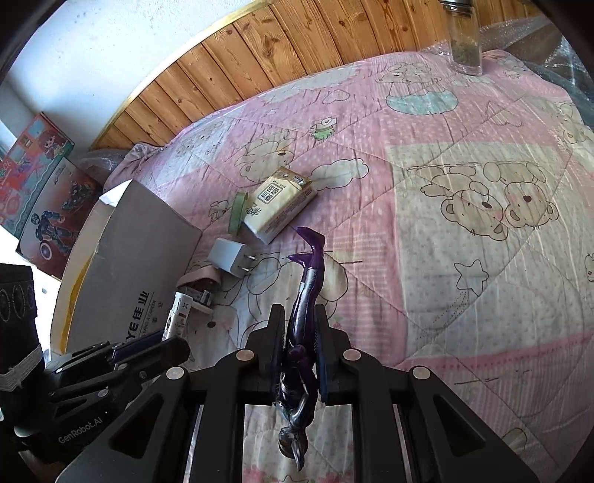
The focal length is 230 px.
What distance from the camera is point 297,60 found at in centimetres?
38.8

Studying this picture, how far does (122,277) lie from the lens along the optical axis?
7.44 inches

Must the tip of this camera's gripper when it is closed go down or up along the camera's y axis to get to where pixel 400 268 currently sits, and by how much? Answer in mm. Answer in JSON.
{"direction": "up", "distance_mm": 24}

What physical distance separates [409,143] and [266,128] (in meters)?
0.243

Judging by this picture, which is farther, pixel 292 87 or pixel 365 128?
pixel 292 87

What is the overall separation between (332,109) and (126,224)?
1.051ft

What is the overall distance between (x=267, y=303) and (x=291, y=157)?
0.186m

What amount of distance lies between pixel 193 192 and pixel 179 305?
0.272 metres

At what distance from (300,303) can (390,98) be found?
1.067 feet

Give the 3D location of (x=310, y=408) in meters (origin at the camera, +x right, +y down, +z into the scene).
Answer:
(0.006, 0.071, 0.086)

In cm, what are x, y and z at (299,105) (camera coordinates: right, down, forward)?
(0.4, -25.9, 34.6)

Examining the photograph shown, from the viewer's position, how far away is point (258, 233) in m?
0.209

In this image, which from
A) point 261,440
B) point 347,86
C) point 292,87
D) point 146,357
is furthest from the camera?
point 292,87

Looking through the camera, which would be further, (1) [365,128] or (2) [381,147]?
(1) [365,128]

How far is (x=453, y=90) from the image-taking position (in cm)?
21.9

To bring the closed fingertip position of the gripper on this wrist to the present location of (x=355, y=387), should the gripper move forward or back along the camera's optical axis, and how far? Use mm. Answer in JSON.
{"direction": "back", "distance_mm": 63}

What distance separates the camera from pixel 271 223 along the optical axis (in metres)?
0.211

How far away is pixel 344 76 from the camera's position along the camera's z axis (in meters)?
0.346

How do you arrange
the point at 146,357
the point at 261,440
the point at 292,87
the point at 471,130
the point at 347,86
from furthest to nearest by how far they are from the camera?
the point at 292,87
the point at 347,86
the point at 471,130
the point at 261,440
the point at 146,357

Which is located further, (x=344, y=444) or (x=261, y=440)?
(x=261, y=440)

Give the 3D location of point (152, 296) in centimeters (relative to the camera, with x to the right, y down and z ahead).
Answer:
(-16.8, 5.2, 22.3)

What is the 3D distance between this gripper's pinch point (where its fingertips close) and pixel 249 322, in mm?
82

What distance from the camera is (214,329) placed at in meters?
0.208

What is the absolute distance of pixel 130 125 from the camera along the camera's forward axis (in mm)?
528

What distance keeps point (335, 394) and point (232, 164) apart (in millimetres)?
350

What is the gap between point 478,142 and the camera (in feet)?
0.560

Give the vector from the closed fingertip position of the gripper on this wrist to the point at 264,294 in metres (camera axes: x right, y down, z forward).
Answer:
(-0.030, 0.002, 0.072)
